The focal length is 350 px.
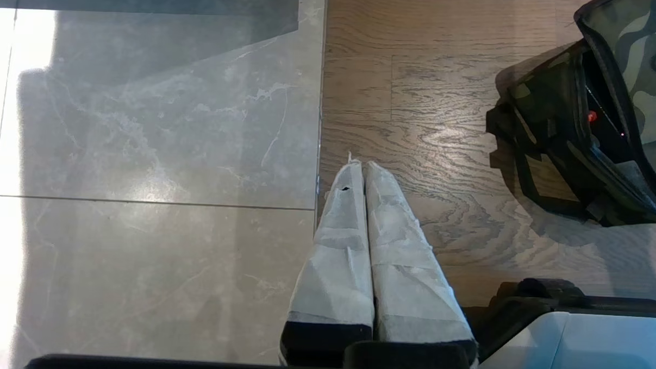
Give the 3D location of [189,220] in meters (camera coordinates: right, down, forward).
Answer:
(-0.243, 0.065, 0.625)

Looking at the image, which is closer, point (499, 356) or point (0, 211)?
point (499, 356)

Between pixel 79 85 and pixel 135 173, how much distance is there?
0.671 ft

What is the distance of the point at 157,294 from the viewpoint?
612 millimetres

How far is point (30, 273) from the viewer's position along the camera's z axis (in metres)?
0.63

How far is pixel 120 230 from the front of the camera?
62.6 centimetres

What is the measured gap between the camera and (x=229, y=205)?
0.63 meters

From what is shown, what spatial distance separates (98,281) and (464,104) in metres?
0.73

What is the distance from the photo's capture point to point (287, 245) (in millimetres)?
617

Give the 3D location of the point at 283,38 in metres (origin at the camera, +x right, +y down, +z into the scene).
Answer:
(-0.081, -0.274, 0.666)

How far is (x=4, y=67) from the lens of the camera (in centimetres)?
67.3

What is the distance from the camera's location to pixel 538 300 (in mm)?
383

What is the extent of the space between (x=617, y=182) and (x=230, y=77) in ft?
2.08

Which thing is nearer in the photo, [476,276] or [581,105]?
[581,105]

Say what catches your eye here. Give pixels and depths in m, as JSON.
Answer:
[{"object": "bag", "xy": [633, 72], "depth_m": 0.464}]

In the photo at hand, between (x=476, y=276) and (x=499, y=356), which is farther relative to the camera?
(x=476, y=276)

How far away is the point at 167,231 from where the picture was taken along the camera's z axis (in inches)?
24.55

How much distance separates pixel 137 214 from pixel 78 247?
120mm
